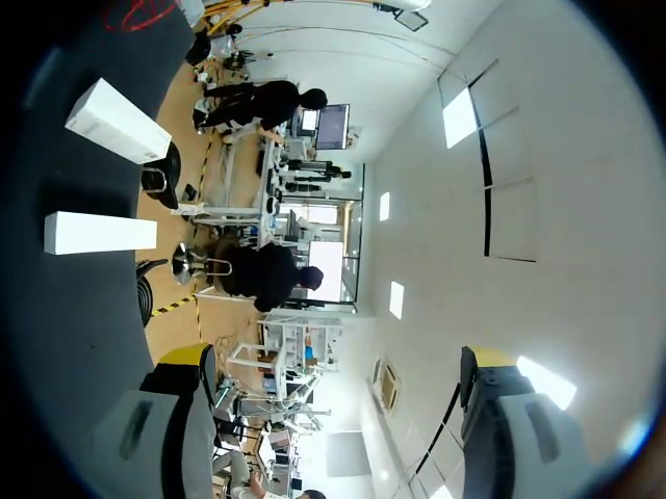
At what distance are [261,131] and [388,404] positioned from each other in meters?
4.444

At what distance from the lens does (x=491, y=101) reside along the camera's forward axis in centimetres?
124.7

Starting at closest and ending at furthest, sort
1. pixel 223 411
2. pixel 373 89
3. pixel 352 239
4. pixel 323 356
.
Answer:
pixel 223 411
pixel 373 89
pixel 323 356
pixel 352 239

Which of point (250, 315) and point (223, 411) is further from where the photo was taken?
point (250, 315)

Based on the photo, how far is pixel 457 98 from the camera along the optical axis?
174.3 cm

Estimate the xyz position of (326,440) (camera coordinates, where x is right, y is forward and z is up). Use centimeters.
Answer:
(-33.4, 429.4, -496.8)

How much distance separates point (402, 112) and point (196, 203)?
3487 mm

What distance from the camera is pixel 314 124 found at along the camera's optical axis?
2209mm

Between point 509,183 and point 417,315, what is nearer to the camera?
point 509,183

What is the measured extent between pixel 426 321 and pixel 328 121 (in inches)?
107.29

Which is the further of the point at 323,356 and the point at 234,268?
the point at 323,356

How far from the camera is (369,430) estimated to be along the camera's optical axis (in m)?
3.930

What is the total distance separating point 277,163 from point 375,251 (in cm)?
386.8

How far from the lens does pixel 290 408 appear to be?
2381mm

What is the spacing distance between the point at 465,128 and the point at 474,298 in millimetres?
1725

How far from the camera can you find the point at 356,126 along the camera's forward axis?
12.565 ft

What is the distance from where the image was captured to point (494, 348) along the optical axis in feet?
4.299

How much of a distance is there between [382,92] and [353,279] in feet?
15.478

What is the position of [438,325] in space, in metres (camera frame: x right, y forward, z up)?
(1.156, 2.261, -0.827)

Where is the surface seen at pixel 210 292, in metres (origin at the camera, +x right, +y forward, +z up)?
(-1.410, 2.101, -0.420)

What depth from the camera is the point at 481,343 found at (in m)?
1.489

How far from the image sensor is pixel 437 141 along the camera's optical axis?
2388mm

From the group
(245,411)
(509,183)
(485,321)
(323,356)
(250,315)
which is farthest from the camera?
(323,356)
